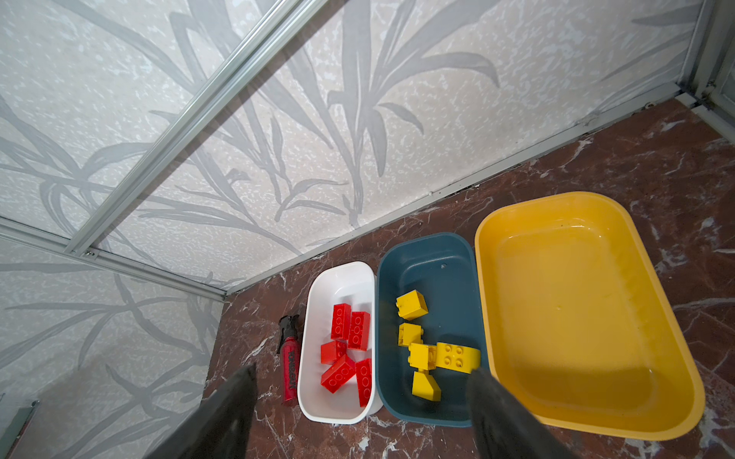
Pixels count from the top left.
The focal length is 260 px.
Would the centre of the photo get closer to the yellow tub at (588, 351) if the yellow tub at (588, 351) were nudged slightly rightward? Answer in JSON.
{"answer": "no"}
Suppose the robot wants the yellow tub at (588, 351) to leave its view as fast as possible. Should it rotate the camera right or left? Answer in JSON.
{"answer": "left"}
